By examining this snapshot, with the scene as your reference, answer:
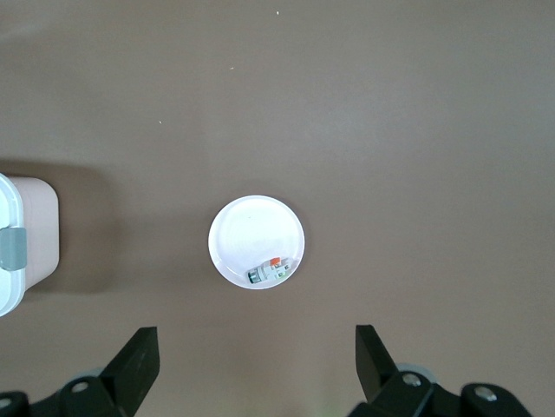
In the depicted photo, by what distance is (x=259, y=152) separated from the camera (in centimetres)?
64.0

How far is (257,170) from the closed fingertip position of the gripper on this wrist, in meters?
0.500

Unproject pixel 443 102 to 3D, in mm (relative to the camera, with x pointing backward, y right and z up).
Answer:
(-630, 311, 202)

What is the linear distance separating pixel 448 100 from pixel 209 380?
0.736 meters

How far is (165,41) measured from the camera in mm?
611

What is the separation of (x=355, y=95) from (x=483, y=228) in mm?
365

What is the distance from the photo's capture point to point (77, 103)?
0.625 metres

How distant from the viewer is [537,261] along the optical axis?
673 mm

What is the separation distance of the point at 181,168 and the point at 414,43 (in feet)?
1.620

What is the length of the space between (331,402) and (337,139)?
549 millimetres

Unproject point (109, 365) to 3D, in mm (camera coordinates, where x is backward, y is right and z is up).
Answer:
(-118, -60, -55)

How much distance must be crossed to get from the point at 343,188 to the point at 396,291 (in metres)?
0.237

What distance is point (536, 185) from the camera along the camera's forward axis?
652 mm

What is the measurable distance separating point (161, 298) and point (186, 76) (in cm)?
43.4

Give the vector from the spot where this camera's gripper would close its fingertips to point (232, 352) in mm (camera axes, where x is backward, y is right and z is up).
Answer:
(-529, -85, -235)

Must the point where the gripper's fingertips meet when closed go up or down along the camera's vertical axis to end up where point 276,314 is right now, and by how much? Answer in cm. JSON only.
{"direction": "down", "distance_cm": 15.4}

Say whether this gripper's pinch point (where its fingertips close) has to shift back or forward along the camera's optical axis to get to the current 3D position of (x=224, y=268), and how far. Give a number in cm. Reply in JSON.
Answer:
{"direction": "forward", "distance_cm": 49.1}

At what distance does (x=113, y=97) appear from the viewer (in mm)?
624

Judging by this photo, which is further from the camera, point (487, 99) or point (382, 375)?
point (487, 99)

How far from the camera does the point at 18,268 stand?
50.6 centimetres

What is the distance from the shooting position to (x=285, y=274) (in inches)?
25.52

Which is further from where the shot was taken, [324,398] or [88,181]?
[324,398]

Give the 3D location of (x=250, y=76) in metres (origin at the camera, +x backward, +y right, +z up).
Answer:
(-0.621, -0.054, 0.248)

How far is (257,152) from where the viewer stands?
0.640m

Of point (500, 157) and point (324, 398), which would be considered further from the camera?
point (324, 398)
